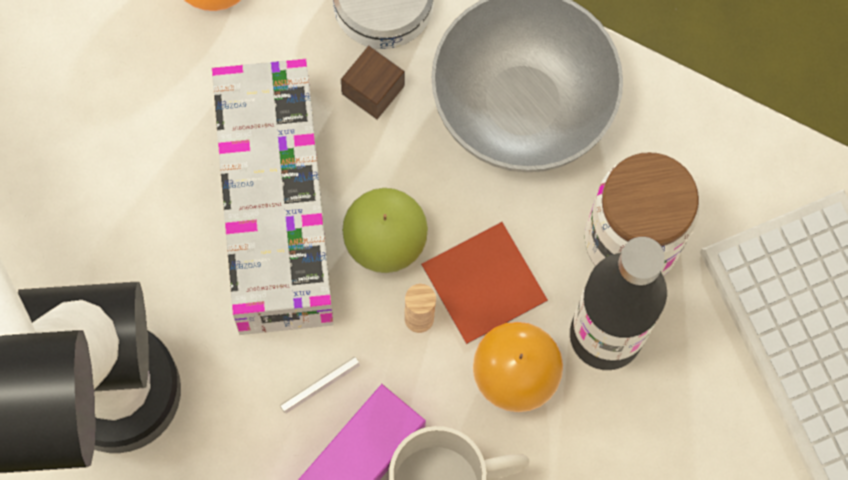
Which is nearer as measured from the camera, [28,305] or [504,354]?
[28,305]

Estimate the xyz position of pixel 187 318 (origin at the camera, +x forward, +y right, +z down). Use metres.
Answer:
(1.550, -0.191, 0.063)

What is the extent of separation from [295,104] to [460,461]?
311mm

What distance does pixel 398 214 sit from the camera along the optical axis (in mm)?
1512

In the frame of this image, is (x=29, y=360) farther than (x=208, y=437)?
No

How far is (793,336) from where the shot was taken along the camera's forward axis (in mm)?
1537

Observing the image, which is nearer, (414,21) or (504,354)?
(504,354)

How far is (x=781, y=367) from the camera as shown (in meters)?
1.53

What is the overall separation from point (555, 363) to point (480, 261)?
0.398 ft

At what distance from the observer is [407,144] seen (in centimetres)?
159.4

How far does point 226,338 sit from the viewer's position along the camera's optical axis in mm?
1546

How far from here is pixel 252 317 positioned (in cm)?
149.4

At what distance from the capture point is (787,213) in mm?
1570

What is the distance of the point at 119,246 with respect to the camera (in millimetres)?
1565

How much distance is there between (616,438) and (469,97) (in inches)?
12.10

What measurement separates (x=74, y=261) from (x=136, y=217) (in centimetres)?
6.1

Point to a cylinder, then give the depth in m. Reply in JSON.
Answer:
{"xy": [419, 308], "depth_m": 1.488}

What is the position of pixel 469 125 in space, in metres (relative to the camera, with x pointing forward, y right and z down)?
(1.587, 0.038, -0.094)
